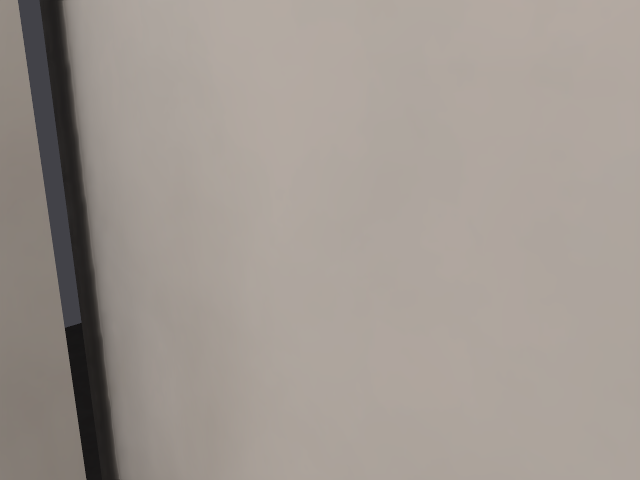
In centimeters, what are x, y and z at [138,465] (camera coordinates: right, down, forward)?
(-23.5, 29.2, 79.4)

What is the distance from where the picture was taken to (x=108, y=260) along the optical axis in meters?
0.709

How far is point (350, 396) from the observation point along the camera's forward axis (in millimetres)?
399

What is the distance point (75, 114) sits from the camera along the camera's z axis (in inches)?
27.06

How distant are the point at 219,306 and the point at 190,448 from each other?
0.684 feet

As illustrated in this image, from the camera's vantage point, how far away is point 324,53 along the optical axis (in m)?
0.346

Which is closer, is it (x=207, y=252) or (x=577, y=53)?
(x=577, y=53)

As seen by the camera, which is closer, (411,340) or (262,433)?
(411,340)

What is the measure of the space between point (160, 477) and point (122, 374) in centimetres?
13.2

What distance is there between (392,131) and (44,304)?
0.543 metres

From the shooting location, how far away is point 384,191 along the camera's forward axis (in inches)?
13.11

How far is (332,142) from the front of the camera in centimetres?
35.7

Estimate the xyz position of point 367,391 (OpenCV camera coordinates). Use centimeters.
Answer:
(3.0, 9.5, 38.4)

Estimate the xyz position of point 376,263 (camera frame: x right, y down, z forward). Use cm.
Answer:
(3.2, 1.3, 35.1)

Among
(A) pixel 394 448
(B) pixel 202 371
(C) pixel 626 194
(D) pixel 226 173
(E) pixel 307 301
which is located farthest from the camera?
(B) pixel 202 371

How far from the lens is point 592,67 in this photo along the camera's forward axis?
23.2cm

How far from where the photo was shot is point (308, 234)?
15.57 inches

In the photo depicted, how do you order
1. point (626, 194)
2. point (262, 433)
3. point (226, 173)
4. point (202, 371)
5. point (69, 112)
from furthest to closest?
point (69, 112) → point (202, 371) → point (262, 433) → point (226, 173) → point (626, 194)

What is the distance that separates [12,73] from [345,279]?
443 mm

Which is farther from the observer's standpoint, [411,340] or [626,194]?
[411,340]

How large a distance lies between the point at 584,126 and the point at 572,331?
87mm

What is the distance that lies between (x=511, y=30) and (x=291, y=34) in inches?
5.94

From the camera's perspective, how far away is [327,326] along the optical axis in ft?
1.317
